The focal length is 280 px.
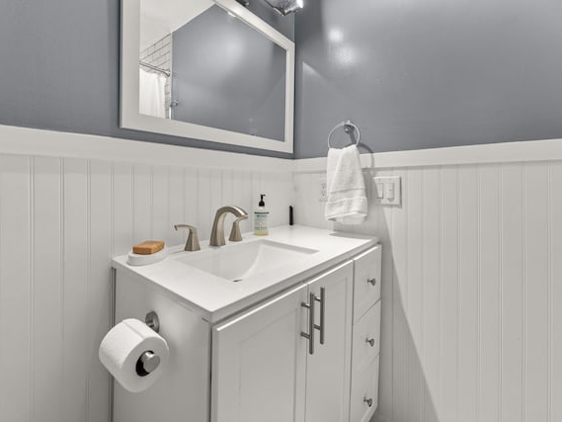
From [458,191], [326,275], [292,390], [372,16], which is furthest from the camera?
[372,16]

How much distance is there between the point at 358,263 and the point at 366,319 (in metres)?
0.25

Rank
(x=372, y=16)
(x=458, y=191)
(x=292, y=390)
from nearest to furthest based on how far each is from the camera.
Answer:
(x=292, y=390) → (x=458, y=191) → (x=372, y=16)

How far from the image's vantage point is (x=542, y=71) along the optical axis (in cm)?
93

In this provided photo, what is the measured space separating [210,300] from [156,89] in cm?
75

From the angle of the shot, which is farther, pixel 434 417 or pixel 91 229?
pixel 434 417

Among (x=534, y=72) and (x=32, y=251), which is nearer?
(x=32, y=251)

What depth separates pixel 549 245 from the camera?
0.92 metres

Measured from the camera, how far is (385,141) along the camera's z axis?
4.00 feet

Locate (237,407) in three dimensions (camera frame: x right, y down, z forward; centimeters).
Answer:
(-8, 37, 53)

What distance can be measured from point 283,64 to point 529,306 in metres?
1.45

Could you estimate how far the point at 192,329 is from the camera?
527 mm

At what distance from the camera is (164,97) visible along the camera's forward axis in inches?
36.9

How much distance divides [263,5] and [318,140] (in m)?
0.69

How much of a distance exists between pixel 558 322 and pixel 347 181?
0.82 meters

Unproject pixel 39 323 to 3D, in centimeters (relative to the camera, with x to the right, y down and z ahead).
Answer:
(-62, 29, 69)

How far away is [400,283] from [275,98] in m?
1.06

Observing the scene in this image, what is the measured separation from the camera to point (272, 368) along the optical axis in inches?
23.8

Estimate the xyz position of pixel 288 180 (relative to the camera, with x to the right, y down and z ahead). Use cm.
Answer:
(4, -16, 149)

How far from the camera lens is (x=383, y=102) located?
1.22 m

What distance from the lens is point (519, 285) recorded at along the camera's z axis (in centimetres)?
96

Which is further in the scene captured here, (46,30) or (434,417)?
(434,417)

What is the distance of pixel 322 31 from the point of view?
140 centimetres
